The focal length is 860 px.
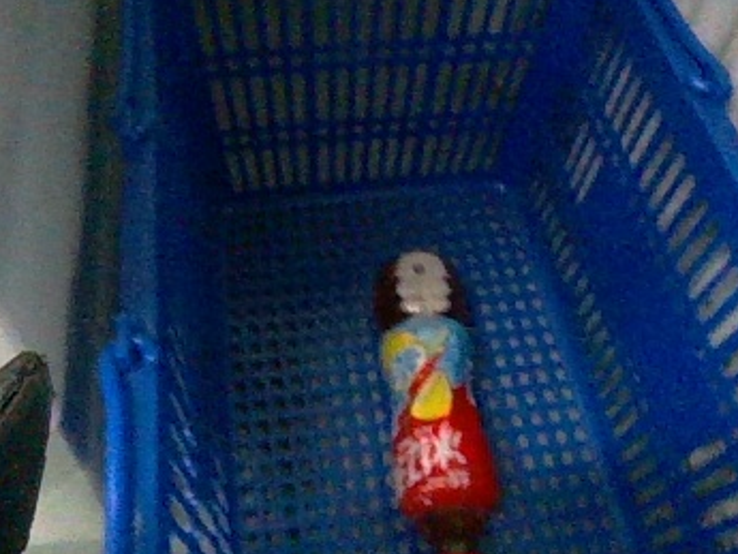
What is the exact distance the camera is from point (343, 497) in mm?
602

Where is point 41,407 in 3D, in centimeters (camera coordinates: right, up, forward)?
(-3.8, -1.5, 9.8)

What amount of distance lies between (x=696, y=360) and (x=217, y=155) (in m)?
0.38

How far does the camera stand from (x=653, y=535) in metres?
0.58

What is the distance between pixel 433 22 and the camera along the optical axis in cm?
59.7

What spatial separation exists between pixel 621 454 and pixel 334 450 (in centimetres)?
20.0

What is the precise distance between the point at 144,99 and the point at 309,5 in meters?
0.16

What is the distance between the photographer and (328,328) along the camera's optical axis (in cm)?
67.2

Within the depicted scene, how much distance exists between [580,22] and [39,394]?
56.7 cm

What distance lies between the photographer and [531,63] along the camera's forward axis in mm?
646

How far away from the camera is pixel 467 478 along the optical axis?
1.804 feet

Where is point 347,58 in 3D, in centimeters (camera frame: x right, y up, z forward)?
(-1.6, 16.0, 61.4)

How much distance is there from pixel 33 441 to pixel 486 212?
0.67 m

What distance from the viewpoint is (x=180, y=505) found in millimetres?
397

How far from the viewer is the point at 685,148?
1.595ft

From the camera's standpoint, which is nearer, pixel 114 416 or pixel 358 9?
pixel 114 416

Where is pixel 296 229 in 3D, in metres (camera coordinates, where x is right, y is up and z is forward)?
(-0.062, 0.040, 0.717)

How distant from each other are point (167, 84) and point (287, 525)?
0.30m

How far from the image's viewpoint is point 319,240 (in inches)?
28.13
